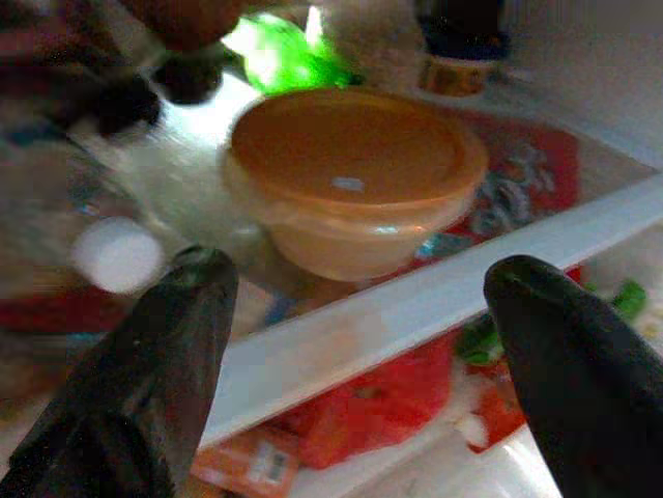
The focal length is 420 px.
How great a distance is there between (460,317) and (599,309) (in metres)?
0.10

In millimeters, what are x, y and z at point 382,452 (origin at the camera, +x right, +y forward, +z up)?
(38, 342, -166)

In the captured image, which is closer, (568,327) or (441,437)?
(568,327)

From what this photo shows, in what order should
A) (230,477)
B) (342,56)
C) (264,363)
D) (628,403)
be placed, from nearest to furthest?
(628,403)
(264,363)
(230,477)
(342,56)

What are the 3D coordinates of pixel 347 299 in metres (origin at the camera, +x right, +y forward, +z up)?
(0.005, 0.169, -0.020)

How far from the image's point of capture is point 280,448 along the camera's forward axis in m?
0.31

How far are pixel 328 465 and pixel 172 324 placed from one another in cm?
30.9

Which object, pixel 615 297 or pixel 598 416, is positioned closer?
pixel 598 416

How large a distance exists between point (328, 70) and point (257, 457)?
34.2cm

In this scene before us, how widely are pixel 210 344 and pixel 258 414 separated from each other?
0.223ft

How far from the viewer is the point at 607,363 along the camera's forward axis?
63 mm

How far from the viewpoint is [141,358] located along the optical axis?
0.06 m

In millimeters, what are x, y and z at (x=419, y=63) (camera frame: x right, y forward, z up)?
(82, 414, 181)

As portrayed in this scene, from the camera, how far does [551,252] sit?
208 millimetres

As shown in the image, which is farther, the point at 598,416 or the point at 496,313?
the point at 496,313

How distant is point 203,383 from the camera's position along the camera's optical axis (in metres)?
0.08

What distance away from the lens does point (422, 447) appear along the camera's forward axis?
1.139ft

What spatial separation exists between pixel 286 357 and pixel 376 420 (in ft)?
0.67

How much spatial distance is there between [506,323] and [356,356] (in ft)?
0.25

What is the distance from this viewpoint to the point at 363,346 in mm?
161

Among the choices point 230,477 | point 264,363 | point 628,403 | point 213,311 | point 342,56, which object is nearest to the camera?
point 628,403

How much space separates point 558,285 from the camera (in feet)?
0.26

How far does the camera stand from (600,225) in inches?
9.09
